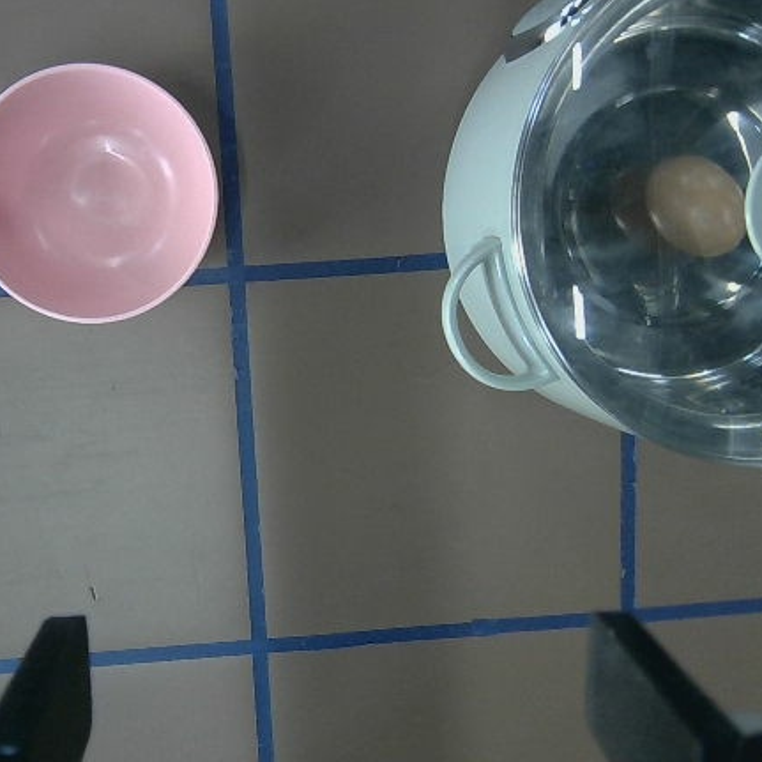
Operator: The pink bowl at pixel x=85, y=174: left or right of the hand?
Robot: left
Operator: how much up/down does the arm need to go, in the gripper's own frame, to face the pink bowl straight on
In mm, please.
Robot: 120 millimeters up
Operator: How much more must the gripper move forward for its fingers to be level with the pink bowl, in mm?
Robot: roughly 322 millimeters
